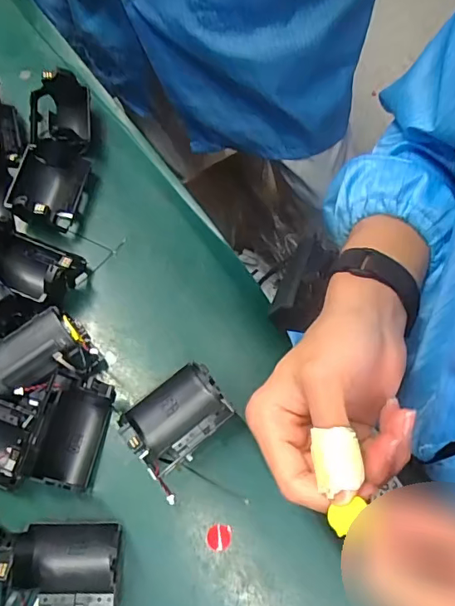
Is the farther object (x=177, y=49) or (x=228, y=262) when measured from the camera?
(x=177, y=49)

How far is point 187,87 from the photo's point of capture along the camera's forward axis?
60.9 centimetres

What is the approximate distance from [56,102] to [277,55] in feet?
0.84

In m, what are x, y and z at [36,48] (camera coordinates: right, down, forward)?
(-0.197, -0.263, 0.493)

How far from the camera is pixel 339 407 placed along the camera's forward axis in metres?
0.25

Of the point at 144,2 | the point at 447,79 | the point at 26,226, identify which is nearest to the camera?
the point at 447,79

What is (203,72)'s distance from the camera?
0.58 m

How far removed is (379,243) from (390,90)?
0.14m

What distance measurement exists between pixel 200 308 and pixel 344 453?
19.1 centimetres

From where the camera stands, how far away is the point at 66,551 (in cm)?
30.8

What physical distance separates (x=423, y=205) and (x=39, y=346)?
28.8cm

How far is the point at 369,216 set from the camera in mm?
361

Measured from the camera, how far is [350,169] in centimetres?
37.2

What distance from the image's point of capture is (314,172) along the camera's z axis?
68.3 centimetres

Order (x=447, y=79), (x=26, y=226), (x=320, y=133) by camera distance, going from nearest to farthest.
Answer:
1. (x=447, y=79)
2. (x=26, y=226)
3. (x=320, y=133)

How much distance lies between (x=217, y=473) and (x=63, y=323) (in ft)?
0.51

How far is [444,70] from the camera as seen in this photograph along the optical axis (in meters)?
0.33

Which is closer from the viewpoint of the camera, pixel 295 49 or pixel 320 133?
pixel 295 49

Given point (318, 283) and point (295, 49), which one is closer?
point (318, 283)

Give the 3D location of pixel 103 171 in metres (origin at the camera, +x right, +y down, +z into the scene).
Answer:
(-0.115, -0.122, 0.441)

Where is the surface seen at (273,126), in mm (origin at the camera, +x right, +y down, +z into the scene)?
(59, -229, 627)

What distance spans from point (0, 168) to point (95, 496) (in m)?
0.29

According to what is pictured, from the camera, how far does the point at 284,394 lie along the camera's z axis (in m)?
0.27
